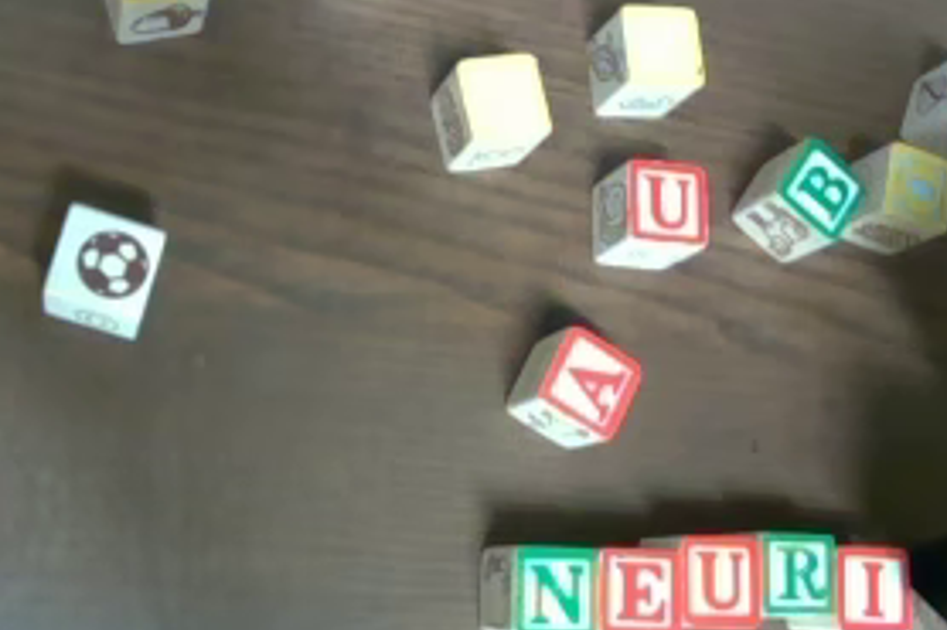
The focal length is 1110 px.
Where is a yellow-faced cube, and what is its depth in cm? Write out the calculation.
Position in the image: (488, 103)
Edge pixels: (480, 59), (502, 166)
Apparent size = sqrt((502 - 480)**2 + (166 - 59)**2) = 109 px
Real size ~ 3.7 cm
Depth = focal length * real size / apparent size = 1110 * 3.7 / 109 = 37.7 cm
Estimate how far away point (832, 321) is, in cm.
43.3
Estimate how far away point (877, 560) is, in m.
0.386
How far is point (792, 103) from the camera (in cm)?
44.3
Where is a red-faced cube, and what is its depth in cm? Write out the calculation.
Position in the image: (655, 192)
Edge pixels: (594, 214), (706, 214)
Apparent size = 706 - 594 = 112 px
Real size ~ 3.9 cm
Depth = focal length * real size / apparent size = 1110 * 3.9 / 112 = 38.7 cm
